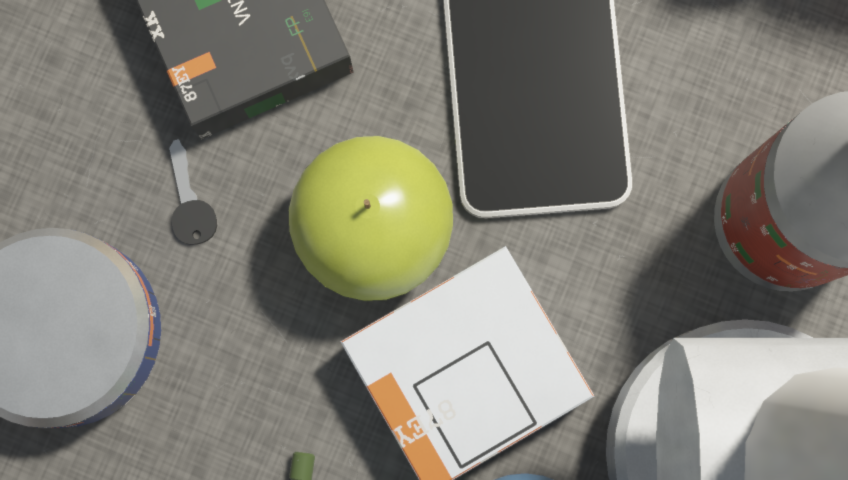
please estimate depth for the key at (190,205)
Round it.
Depth: 24 inches.
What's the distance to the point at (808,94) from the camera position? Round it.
I'd say 24 inches.
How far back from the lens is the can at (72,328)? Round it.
22 inches from the camera.
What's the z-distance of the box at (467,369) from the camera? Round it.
The depth is 22 inches.
